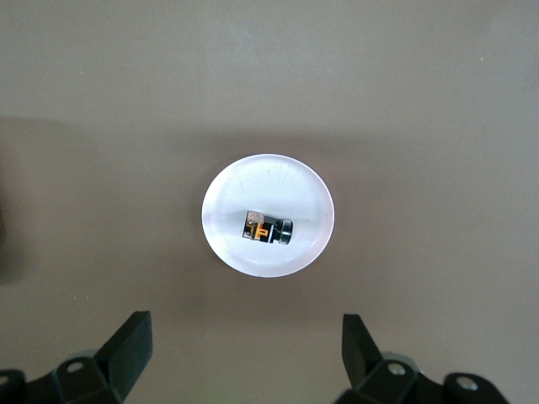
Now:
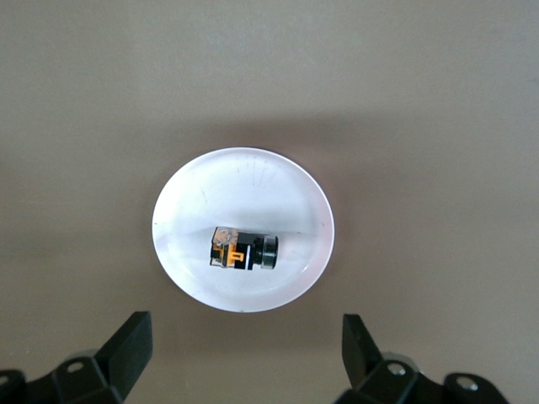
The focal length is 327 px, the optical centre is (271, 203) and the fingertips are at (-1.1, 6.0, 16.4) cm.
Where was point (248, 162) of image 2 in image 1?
[277, 165]
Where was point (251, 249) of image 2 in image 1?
[274, 228]
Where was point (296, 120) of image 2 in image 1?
[314, 138]
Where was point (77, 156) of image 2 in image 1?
[151, 150]
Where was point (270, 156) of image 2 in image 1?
[293, 162]
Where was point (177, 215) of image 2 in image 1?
[219, 200]
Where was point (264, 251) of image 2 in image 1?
[282, 230]
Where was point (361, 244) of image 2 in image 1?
[353, 233]
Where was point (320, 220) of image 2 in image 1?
[324, 212]
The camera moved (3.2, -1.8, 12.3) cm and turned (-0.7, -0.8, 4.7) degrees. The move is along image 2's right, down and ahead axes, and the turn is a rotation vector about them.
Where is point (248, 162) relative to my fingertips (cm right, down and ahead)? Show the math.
Match in image 1: (277, 165)
Lens distortion: small
Corrected for the turn = (277, 165) rotated by (0.7, 0.8, -4.7) degrees = (278, 160)
Disparity in x = 278 - 248 = 30 px
Pixels from centre = 278 - 271 = 7 px
Depth = (focal length × move right - pixels from centre × move ahead) / disparity = (327 × 3.2 - 7 × 12.3) / 30 = (1046.4 - 86.1) / 30 = 960.3 / 30 = 32.0 cm
Right of the camera = (x - centre x) × depth / focal length = (248 - 271) × 32.0 / 327 = -2.3 cm
Down from the camera = (y - centre y) × depth / focal length = (162 - 203) × 32.0 / 327 = -4.0 cm
From the fingertips = (right, down, depth) - fingertips = (-2.3, -4.0, 32.0) - (-1.1, 6.0, 16.4) = (-1.2, -10.0, 15.6) cm
If I closed now, would that point be between the fingertips? no
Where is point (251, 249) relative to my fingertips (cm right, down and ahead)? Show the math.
Match in image 1: (274, 228)
Lens distortion: small
Corrected for the turn = (274, 228) rotated by (0.7, 0.8, -4.7) degrees = (280, 223)
Disparity in x = 280 - 251 = 29 px
Pixels from centre = 280 - 271 = 9 px
Depth = (focal length × move right - pixels from centre × move ahead) / disparity = (327 × 3.2 - 9 × 12.3) / 29 = (1046.4 - 110.7) / 29 = 935.7 / 29 = 32.3 cm
Right of the camera = (x - centre x) × depth / focal length = (251 - 271) × 32.3 / 327 = -2.0 cm
Down from the camera = (y - centre y) × depth / focal length = (249 - 203) × 32.3 / 327 = 4.5 cm
From the fingertips = (right, down, depth) - fingertips = (-2.0, 4.5, 32.3) - (-1.1, 6.0, 16.4) = (-0.9, -1.5, 15.9) cm
If I closed now, would that point be between the fingertips? no
